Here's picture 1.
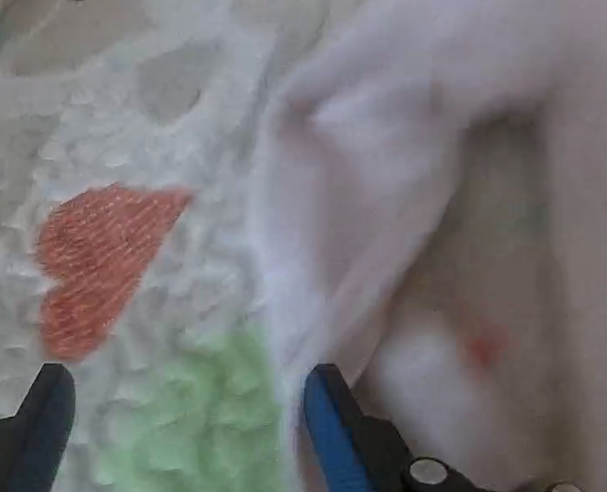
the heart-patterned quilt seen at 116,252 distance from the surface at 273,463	11.5 centimeters
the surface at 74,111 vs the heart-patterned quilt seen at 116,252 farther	The surface at 74,111
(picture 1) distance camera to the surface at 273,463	15.7 centimeters
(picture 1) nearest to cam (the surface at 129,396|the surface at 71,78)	The surface at 129,396
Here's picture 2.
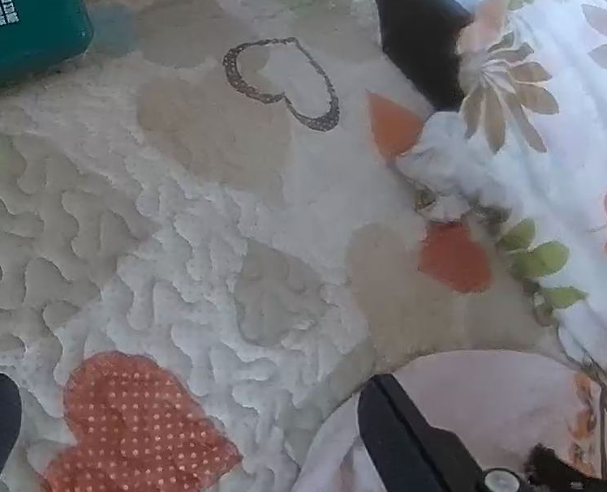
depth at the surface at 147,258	24.3 centimeters
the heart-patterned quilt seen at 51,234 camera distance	21.5 centimeters
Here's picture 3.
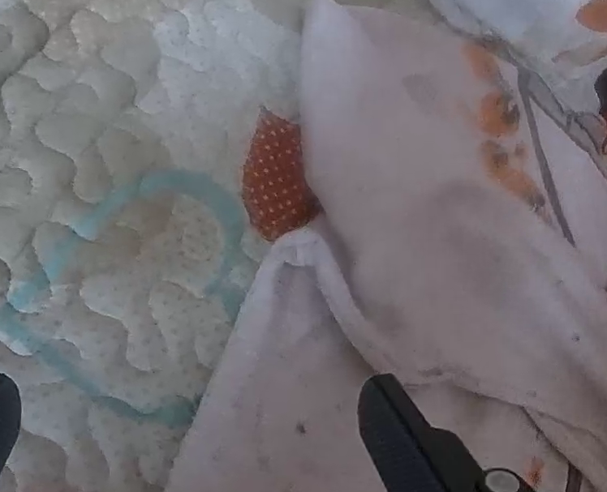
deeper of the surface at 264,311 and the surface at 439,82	The surface at 439,82
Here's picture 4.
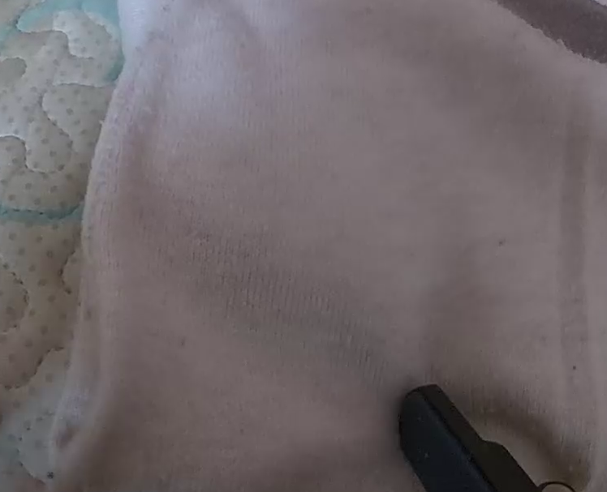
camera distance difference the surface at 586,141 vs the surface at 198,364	3.7 centimeters
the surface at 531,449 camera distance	10.6 centimeters
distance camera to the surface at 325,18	12.3 centimeters
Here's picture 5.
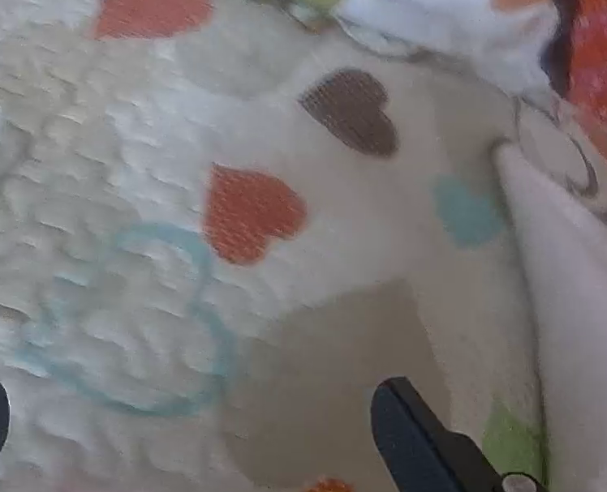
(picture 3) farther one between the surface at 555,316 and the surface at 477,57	The surface at 477,57
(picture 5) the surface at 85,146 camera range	23.9 centimeters
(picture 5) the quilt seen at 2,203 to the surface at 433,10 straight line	33.5 centimeters
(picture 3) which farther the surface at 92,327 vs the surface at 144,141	The surface at 144,141
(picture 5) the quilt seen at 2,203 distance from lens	20.3 centimeters
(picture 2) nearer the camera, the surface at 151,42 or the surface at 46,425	The surface at 46,425
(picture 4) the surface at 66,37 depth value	14.1 centimeters
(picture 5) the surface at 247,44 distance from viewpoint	32.2 centimeters
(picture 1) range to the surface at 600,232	18.5 centimeters
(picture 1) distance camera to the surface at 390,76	23.3 centimeters
